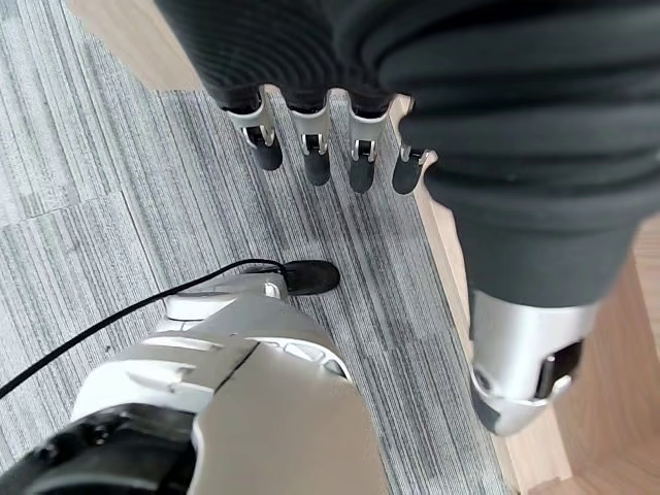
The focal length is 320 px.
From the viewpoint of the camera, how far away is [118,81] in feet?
1.926

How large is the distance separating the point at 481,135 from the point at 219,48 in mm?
62

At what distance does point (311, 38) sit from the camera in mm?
65

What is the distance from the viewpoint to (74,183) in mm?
583

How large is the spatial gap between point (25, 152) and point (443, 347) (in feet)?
2.813

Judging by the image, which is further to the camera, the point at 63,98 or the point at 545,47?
the point at 63,98

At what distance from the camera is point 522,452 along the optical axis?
0.587m

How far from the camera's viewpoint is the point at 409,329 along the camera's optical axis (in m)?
0.643

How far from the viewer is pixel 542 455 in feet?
1.934

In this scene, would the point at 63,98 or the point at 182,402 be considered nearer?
the point at 182,402

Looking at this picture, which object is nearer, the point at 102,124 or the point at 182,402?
the point at 182,402

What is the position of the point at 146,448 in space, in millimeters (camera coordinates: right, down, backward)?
(-52, 50, -88)

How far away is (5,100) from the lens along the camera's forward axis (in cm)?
57.0

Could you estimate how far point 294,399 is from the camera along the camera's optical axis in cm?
12.3

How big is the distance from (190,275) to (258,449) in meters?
0.567

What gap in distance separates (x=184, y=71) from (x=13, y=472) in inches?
21.95

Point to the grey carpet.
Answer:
[104, 207]

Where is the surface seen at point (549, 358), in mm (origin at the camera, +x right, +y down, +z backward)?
(41, 18, -63)
